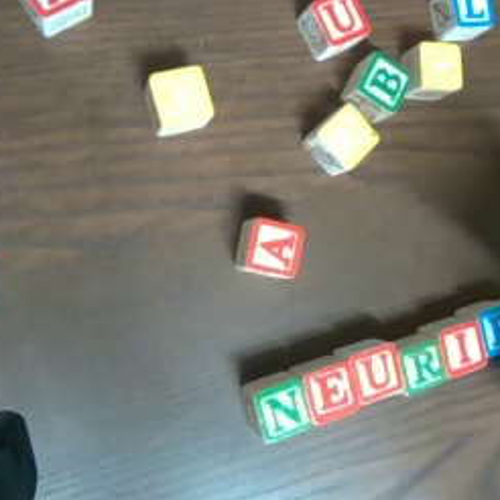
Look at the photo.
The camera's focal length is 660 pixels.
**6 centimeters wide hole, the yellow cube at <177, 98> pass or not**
yes

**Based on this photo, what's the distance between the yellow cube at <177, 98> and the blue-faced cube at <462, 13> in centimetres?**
19.7 centimeters

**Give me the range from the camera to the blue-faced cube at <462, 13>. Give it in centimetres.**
43.6 centimeters

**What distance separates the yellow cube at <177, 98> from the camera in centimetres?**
36.5 centimeters

